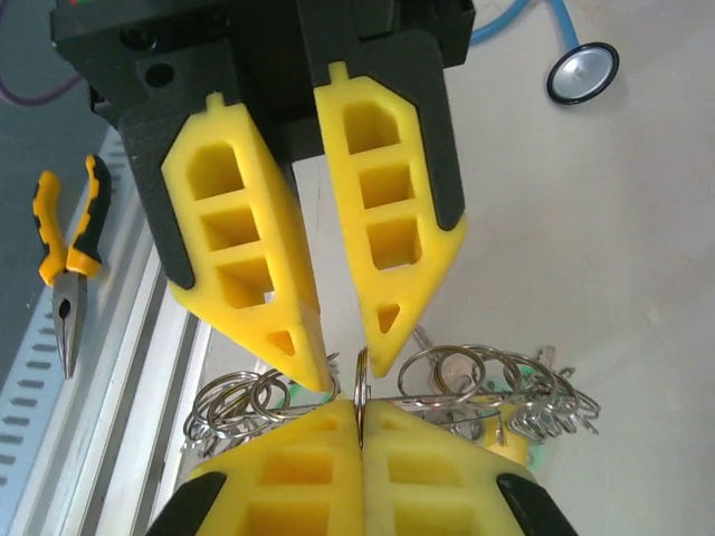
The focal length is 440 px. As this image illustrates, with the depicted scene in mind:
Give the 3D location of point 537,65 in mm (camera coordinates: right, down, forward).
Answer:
(135, -150, 323)

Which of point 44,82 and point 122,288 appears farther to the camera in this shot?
point 44,82

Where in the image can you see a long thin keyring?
[469, 399]

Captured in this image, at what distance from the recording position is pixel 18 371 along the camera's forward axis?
0.274m

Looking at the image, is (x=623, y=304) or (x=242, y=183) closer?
(x=242, y=183)

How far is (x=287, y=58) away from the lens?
10.4cm

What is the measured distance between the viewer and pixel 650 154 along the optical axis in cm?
28.2

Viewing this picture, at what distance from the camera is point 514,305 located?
9.99 inches

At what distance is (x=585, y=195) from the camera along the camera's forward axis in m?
0.276

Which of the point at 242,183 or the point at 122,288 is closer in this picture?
the point at 242,183

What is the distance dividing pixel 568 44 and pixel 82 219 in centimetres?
36.9

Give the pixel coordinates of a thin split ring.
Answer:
[361, 385]

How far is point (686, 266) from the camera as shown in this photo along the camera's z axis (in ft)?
0.821

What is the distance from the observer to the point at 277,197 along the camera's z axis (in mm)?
102

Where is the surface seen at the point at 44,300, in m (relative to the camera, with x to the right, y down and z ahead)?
(-0.209, 0.022, 0.292)

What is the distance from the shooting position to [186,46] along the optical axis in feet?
0.303

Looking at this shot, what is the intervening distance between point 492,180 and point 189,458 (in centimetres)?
24.9

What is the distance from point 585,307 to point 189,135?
0.234 meters

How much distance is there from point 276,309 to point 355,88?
48 millimetres
